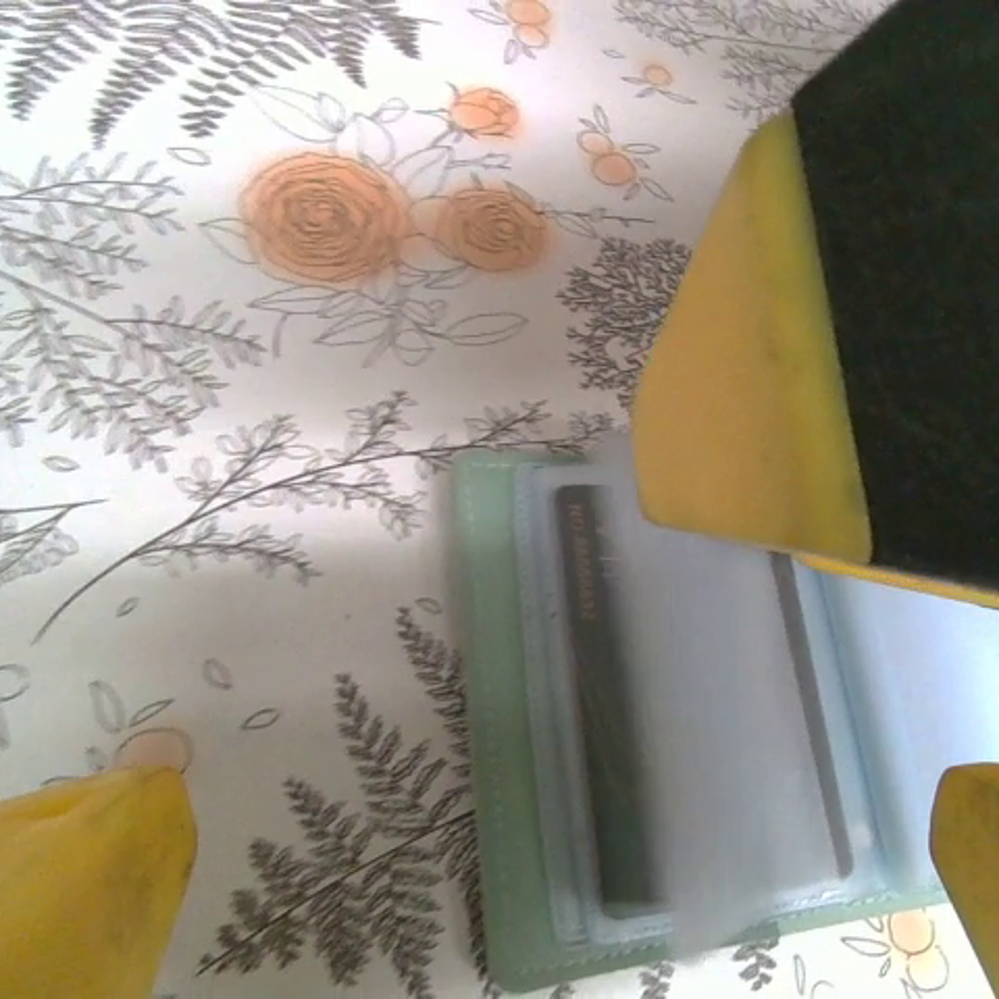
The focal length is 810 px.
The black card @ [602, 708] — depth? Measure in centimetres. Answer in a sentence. Judging by eye, the black card @ [602, 708] is 16.1 centimetres from the camera.
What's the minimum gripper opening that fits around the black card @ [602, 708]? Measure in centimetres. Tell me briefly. The black card @ [602, 708] is approximately 1.1 centimetres in width.
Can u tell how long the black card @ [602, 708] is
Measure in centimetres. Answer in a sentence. Based on the photo, the length of the black card @ [602, 708] is estimated at 8.4 centimetres.
